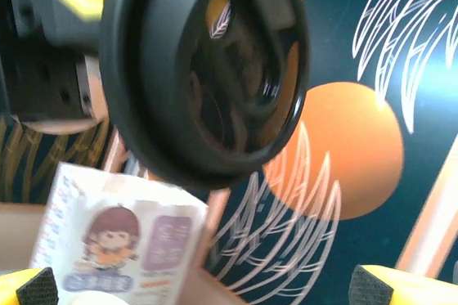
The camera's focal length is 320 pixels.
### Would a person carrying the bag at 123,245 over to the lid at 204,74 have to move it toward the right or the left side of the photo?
Right

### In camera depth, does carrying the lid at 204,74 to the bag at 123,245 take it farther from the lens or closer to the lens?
Farther

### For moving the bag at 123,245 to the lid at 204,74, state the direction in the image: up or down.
Up

